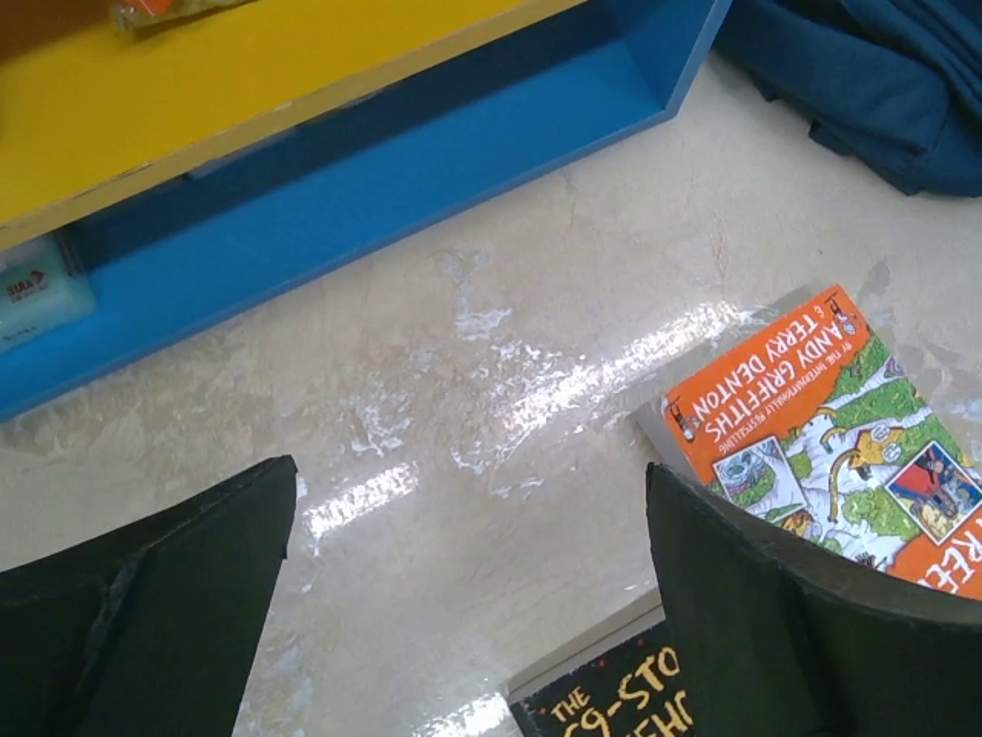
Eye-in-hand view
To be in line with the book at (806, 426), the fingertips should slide 16.5 centimeters to the right.
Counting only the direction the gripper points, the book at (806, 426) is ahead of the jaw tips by 10.1 centimeters.
